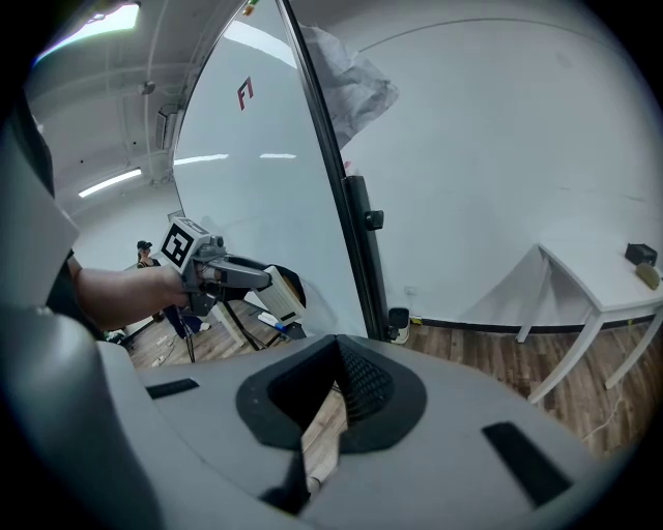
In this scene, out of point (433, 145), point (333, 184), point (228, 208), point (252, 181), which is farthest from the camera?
point (433, 145)

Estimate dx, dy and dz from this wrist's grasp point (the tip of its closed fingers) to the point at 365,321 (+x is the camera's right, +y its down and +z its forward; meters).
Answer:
(0.064, 0.055, 0.165)

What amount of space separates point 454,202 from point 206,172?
119.4cm

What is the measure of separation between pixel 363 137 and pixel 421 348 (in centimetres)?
159.5

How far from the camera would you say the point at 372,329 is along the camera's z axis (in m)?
0.26

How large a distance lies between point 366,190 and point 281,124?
173mm

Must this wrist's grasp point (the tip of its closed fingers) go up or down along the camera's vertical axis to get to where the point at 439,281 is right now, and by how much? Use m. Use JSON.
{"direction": "down", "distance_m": 0.085}

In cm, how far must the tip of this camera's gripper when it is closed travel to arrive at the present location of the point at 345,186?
15.7

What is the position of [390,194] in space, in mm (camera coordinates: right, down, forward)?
(370, -450, 948)

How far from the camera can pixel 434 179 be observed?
0.77 meters

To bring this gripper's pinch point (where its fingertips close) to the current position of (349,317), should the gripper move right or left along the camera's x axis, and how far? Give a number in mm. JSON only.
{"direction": "right", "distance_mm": 38}

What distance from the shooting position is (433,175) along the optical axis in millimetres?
765

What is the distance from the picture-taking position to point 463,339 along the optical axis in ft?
3.14

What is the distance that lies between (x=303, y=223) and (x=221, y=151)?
318mm

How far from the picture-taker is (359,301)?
0.845 feet

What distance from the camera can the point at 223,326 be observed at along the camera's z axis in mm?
1911

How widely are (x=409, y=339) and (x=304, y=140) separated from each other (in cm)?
143.2

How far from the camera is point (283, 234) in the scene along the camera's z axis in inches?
11.60

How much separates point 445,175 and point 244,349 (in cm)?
235.3

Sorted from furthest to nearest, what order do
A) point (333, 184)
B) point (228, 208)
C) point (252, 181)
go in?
point (228, 208)
point (252, 181)
point (333, 184)

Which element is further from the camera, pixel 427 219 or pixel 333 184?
pixel 427 219

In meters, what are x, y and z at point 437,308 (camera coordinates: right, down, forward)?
(0.844, 0.381, 1.105)

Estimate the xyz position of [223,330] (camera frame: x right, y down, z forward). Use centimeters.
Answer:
(-156.5, 97.3, 183.5)

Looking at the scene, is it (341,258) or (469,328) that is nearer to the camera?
(341,258)

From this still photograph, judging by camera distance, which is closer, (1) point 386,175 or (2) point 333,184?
(2) point 333,184

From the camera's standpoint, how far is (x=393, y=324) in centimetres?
116.8

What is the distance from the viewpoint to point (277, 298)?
26.3 centimetres
